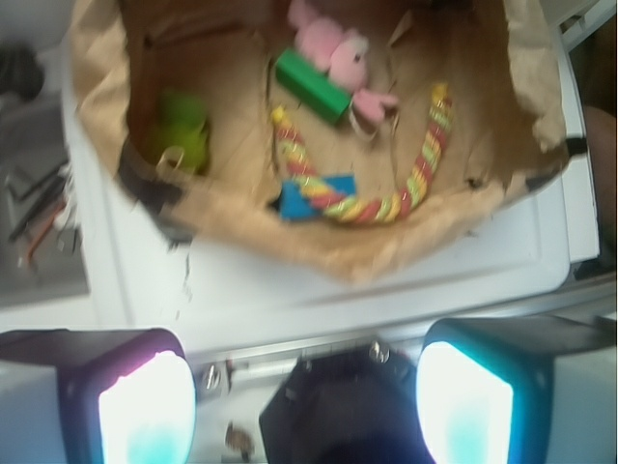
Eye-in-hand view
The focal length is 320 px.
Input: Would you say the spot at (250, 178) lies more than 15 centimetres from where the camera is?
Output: yes
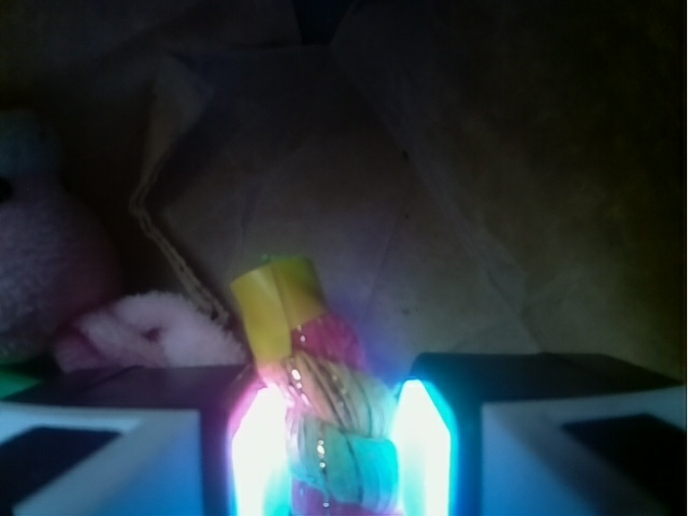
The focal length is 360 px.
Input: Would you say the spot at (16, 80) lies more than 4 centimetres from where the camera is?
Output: yes
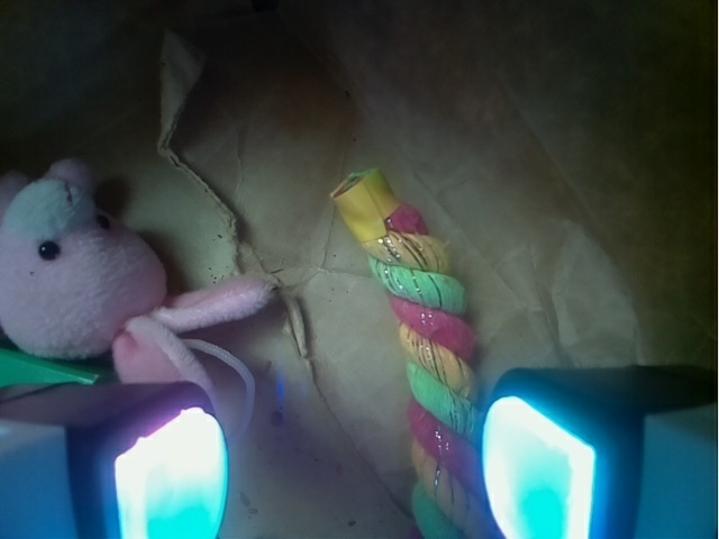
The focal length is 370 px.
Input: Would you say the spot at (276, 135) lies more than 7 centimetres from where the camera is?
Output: yes
